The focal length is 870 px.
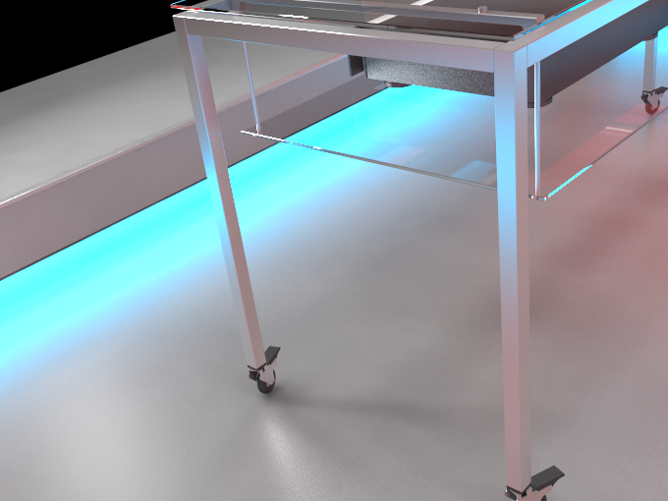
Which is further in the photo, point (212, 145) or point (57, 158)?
point (57, 158)

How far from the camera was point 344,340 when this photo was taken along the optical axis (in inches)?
66.0

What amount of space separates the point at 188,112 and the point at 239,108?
13 cm

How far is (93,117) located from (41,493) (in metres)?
1.17

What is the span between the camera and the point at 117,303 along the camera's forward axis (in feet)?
6.29

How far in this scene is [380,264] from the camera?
1922 mm

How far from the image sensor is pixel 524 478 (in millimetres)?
1156

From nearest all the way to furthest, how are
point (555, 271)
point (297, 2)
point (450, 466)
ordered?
point (297, 2), point (450, 466), point (555, 271)

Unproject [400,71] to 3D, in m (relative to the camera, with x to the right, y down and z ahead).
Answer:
(0.11, -0.29, 1.41)

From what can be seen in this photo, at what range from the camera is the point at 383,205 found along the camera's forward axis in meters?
2.19

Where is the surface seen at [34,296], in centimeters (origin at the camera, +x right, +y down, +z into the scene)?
(-68, 10, 199)

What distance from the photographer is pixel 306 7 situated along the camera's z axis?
110cm

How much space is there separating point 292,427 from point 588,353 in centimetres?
54

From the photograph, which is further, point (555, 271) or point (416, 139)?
point (555, 271)

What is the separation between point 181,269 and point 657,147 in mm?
1269

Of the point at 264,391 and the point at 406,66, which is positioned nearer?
the point at 406,66

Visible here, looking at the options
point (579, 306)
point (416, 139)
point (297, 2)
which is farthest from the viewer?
point (579, 306)

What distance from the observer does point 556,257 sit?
1.85 metres

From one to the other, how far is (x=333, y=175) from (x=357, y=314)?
727 millimetres

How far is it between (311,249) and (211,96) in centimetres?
79

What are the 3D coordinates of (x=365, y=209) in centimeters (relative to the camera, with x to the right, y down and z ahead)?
(8, -10, 218)

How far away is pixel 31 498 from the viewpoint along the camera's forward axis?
1.38 metres

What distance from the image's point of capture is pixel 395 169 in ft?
7.81
